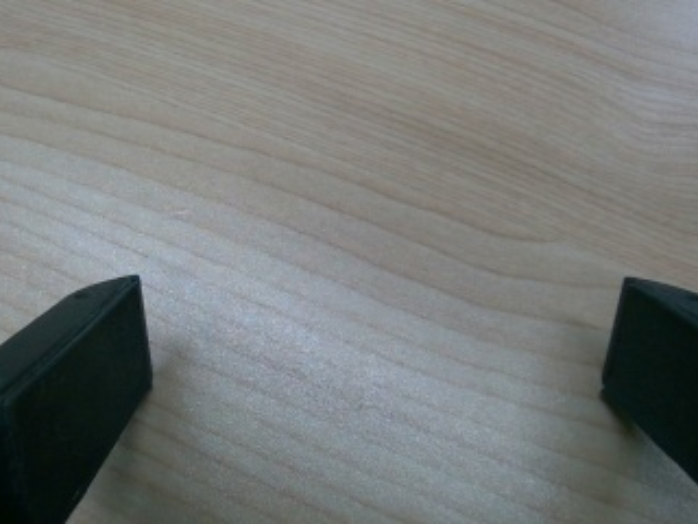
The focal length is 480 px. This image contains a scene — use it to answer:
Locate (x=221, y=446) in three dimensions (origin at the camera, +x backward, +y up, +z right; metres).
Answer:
(-0.091, -0.036, -0.025)

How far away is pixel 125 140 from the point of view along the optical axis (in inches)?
4.84

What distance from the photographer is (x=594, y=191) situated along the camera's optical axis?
118 mm

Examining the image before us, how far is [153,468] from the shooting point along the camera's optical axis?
89mm

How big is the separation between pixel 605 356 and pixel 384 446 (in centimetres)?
5.0

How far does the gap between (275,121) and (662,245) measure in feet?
0.325

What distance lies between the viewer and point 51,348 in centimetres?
6.0

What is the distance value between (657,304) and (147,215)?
0.345 feet

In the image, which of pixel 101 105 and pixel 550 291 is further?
pixel 101 105

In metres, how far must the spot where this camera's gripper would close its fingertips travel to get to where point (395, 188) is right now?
0.026

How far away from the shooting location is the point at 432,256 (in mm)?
109

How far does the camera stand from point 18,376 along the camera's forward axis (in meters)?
0.054

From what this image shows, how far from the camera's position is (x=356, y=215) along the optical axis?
4.48 inches

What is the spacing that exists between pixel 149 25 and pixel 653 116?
0.147m

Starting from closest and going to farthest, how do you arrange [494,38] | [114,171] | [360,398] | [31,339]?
[31,339] → [360,398] → [114,171] → [494,38]

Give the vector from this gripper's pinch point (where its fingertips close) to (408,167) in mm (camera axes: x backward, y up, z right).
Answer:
(-7, 30, 10)

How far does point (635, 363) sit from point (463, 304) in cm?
3.5

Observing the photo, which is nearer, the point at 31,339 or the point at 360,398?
the point at 31,339

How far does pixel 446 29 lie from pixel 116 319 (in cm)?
12.5

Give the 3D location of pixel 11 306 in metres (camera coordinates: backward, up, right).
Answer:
(-0.103, -0.010, -0.075)

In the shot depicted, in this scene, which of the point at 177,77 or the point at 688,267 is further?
the point at 177,77

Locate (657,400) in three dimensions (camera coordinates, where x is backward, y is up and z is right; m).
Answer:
(-0.074, -0.021, 0.048)

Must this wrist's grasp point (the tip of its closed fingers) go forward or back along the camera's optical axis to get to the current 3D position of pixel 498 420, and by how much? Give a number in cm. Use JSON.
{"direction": "back", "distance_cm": 1.9}

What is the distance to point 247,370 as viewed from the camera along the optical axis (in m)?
0.097

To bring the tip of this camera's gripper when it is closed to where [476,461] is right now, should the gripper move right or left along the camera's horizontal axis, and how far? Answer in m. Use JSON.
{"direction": "right", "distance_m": 0.019}

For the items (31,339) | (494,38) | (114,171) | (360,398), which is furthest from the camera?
(494,38)

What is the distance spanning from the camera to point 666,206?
11.6cm
